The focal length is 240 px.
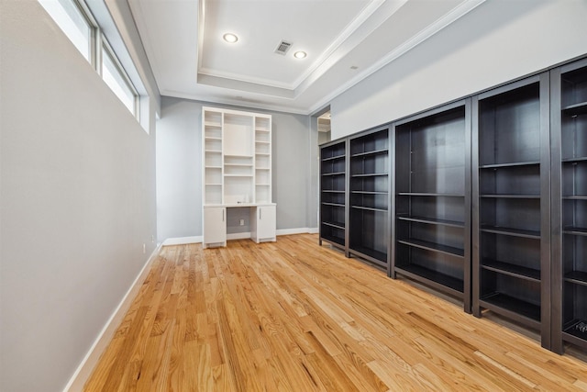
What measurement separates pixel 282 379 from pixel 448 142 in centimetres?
263

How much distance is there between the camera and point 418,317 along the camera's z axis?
6.66 ft

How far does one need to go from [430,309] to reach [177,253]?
12.0 ft

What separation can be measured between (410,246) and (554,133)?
175 centimetres

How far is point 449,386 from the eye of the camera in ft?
4.31

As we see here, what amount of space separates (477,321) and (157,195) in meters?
4.88

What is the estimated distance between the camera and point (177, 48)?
3113mm

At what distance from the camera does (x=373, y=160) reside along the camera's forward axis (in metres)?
3.67

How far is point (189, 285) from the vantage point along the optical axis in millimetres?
2715

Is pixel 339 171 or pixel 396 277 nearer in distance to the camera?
pixel 396 277

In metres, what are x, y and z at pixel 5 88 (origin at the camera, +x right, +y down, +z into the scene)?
(-1.01, -0.38, 0.86)

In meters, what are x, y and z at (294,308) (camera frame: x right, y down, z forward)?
(0.01, 1.00, 2.17)

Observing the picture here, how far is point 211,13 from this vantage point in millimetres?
2846

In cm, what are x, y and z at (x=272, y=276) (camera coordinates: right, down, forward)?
(-25, 98, 297)

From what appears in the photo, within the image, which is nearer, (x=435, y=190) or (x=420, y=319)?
(x=420, y=319)

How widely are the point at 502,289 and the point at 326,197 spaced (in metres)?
2.94

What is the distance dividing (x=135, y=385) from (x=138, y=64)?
304cm

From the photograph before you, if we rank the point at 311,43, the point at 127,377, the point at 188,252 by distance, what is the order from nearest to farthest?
the point at 127,377, the point at 311,43, the point at 188,252

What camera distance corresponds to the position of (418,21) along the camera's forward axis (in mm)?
2604

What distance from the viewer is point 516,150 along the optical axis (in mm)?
2023

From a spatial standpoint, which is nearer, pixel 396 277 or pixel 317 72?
pixel 396 277

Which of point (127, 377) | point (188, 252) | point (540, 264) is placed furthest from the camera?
point (188, 252)

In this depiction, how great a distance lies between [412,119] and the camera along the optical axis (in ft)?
8.74
